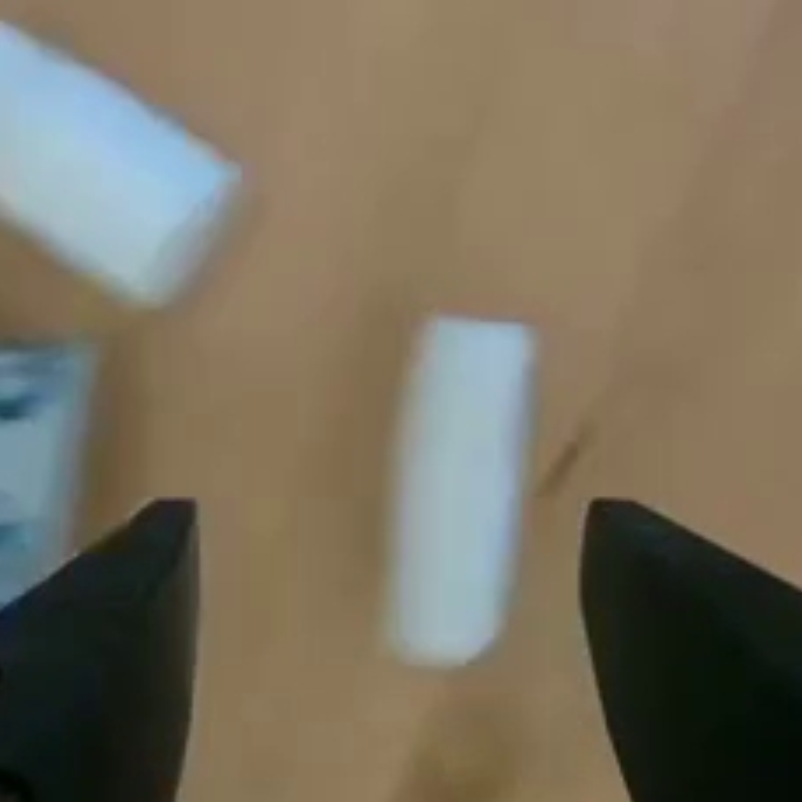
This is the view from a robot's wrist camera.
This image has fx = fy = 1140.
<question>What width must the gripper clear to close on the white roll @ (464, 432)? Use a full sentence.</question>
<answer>Edge to edge, the white roll @ (464, 432) spans 2.7 centimeters.</answer>
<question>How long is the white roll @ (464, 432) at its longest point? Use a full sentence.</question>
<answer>The object referred to as the white roll @ (464, 432) is roughly 7.7 centimeters long.</answer>
